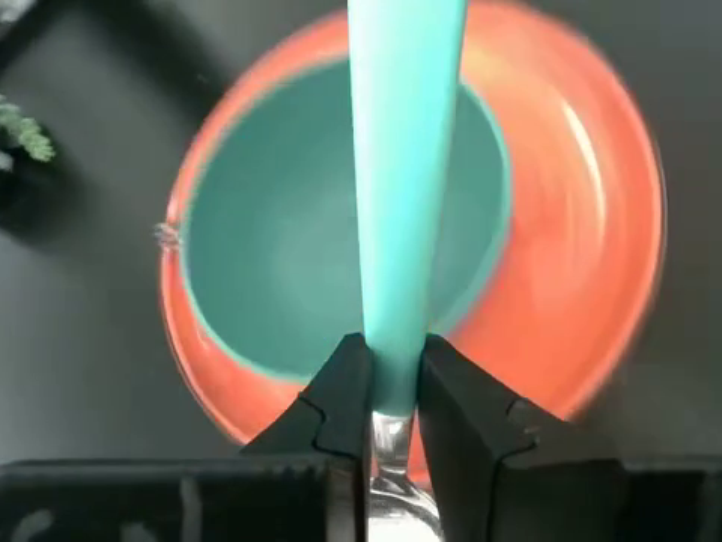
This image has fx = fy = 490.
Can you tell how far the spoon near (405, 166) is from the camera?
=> The spoon near (405, 166) sits about 7.0 centimetres away.
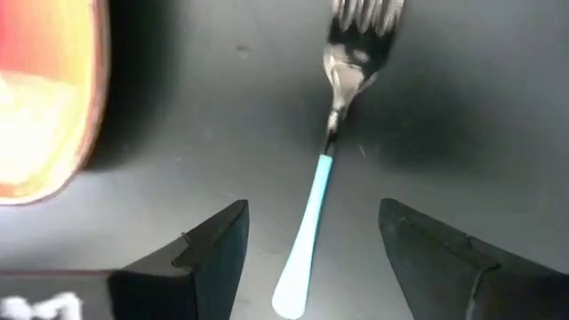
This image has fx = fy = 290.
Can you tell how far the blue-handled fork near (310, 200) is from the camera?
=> The blue-handled fork near (310, 200) sits about 14.6 centimetres away.
